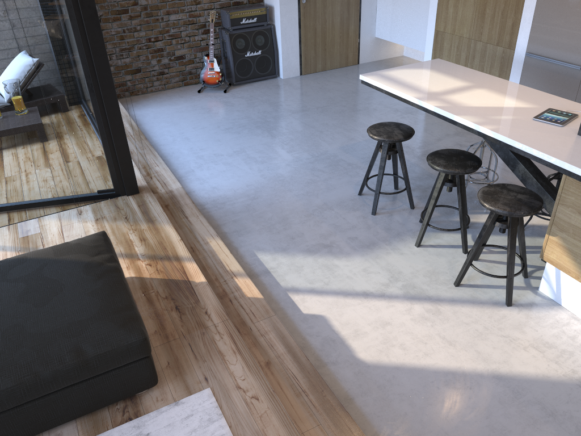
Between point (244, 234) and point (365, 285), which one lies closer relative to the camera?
point (365, 285)

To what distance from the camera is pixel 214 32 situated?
676cm

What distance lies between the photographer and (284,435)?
84.5 inches

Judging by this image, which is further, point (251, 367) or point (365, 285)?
point (365, 285)

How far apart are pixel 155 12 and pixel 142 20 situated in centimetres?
19

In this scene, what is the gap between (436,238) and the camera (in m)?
3.67

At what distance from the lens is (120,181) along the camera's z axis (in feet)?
12.8

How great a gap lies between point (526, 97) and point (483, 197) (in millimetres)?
1049

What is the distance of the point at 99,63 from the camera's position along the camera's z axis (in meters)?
3.42

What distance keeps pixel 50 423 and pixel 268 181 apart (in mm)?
2791

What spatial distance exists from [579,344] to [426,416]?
102 centimetres

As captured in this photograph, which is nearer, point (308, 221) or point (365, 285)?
point (365, 285)

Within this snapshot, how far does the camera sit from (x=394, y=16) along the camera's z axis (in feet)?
22.8

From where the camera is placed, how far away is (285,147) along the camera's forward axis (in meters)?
5.10

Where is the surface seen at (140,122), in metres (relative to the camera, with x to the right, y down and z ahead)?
(-1.75, -1.20, 5.87)

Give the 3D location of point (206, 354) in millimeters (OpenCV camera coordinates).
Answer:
(-427, 652, 2548)

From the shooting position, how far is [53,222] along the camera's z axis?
12.1 feet

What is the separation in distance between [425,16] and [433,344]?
499 cm

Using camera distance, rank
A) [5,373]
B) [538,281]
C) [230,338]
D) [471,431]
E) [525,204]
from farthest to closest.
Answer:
[538,281], [525,204], [230,338], [471,431], [5,373]

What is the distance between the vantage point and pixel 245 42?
669 cm

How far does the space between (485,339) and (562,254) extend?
2.11ft

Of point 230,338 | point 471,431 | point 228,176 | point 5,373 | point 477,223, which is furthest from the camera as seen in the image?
point 228,176

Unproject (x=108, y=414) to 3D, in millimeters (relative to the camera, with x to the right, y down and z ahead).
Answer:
(-824, 850, 2272)
